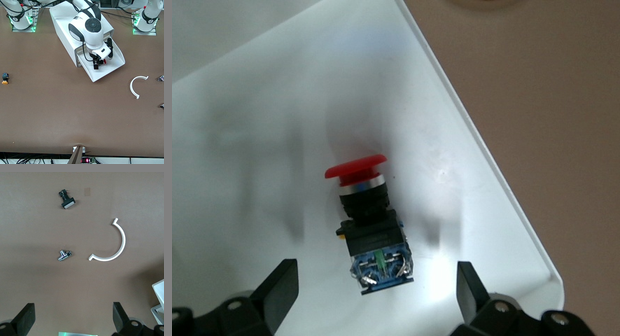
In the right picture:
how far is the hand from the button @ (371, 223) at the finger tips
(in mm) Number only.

29

